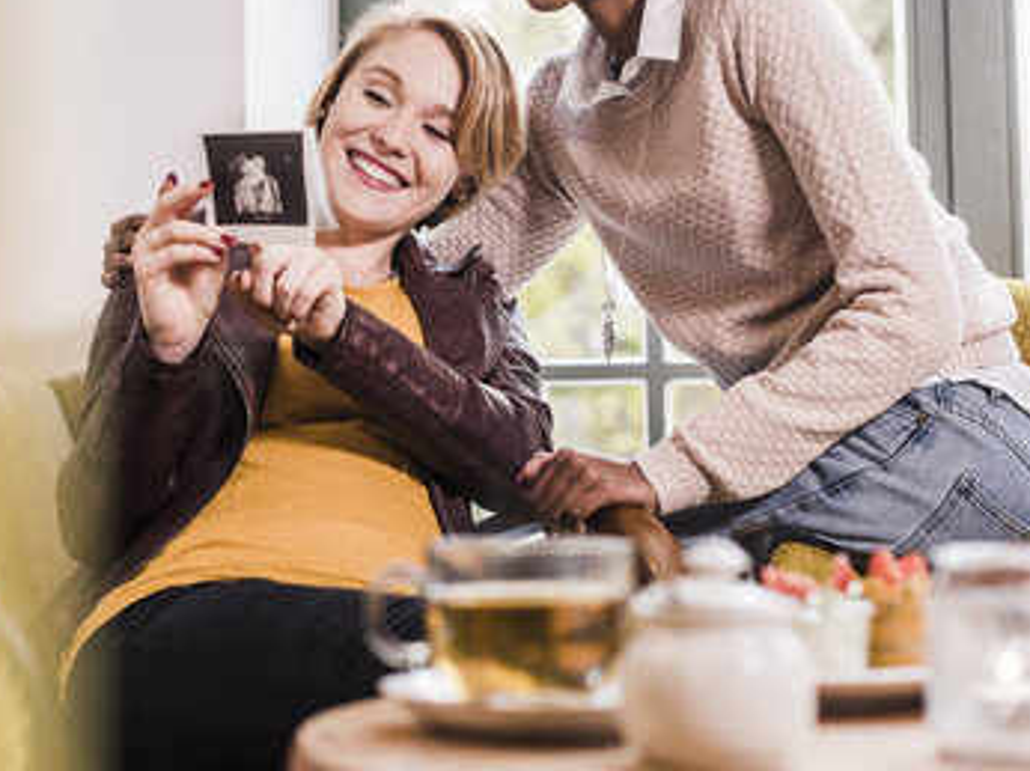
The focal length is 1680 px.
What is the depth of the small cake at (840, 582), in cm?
106.5
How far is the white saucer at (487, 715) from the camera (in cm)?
83.8
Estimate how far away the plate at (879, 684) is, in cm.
92.5
